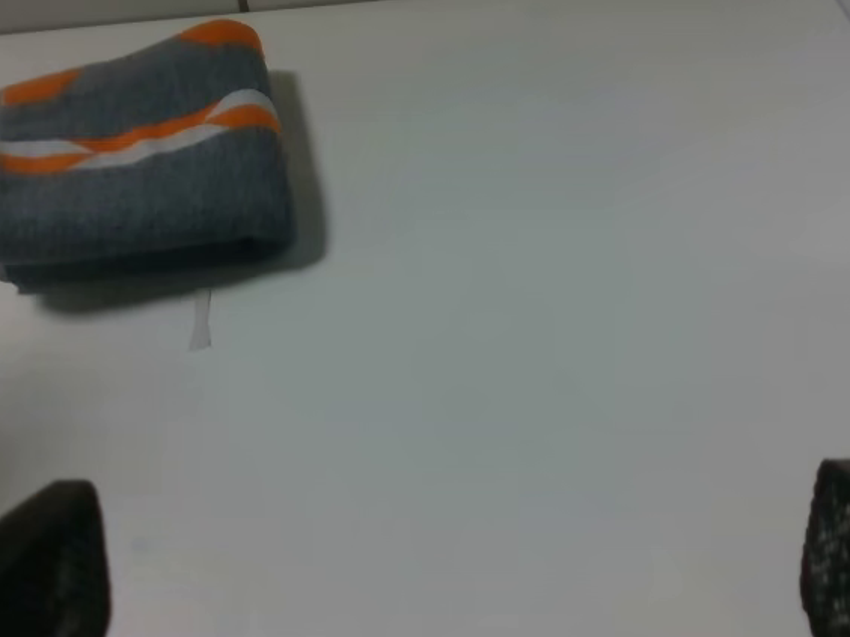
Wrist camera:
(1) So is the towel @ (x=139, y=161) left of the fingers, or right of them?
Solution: left
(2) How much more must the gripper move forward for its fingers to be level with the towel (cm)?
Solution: 40
